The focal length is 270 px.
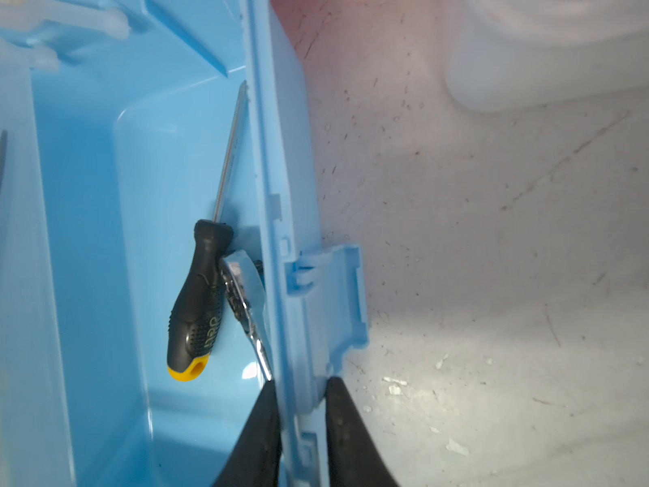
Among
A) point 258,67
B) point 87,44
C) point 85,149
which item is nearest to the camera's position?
point 258,67

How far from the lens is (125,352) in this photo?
0.568 ft

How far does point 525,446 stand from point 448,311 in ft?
0.214

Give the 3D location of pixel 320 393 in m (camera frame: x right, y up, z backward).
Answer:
(-0.002, -0.041, -0.081)

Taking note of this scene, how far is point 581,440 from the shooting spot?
0.431ft

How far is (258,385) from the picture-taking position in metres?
0.158

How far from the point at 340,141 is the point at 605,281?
5.11 inches

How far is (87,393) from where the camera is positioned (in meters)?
0.151

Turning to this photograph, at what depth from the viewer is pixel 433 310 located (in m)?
0.142

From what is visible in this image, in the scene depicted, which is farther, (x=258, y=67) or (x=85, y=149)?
(x=85, y=149)

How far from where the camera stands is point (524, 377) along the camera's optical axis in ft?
0.443

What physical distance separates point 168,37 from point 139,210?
0.100m

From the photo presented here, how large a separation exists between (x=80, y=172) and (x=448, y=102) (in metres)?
0.210

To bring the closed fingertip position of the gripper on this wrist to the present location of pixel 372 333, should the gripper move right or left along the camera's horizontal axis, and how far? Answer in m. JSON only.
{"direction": "right", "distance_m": 0.033}

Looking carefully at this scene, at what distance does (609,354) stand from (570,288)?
2.9 cm

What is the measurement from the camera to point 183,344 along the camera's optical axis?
0.475ft

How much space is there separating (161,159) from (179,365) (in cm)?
11.9

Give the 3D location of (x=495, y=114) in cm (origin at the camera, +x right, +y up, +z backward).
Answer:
(7.7, 5.5, -13.1)

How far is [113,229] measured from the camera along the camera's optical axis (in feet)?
0.562

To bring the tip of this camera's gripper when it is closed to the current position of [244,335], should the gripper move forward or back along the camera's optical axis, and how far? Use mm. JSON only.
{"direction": "forward", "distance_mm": 65}

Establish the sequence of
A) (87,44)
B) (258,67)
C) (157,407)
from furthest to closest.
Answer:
(157,407) → (87,44) → (258,67)

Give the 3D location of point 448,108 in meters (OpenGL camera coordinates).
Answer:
(0.058, 0.060, -0.135)

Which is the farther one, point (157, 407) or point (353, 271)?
point (157, 407)

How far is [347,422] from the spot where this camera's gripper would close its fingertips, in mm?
26

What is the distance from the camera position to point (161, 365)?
0.178 meters

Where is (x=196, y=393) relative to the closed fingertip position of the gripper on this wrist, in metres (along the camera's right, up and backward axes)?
(-0.075, -0.040, -0.075)
